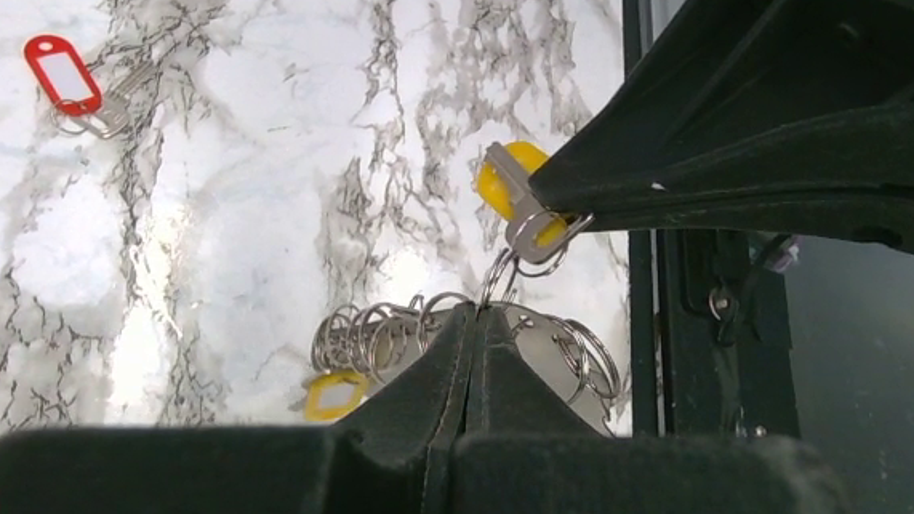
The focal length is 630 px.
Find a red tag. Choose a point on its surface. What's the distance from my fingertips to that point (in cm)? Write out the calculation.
Where the fingertips would meet: pixel (478, 318), depth: about 14.9 cm
Red tag: pixel (64, 79), depth: about 32.2 cm
Forward = object depth - fingertip depth = 32.2 - 14.9 = 17.3 cm
Right of the fingertips: about -22.2 cm
Down from the fingertips: about -10.2 cm
Straight-line distance = sqrt(forward^2 + right^2 + down^2) = sqrt(17.3^2 + (-22.2)^2 + (-10.2)^2) = 29.9 cm
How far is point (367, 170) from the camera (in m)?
0.388
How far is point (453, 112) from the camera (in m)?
0.434
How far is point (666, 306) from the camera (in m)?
0.467
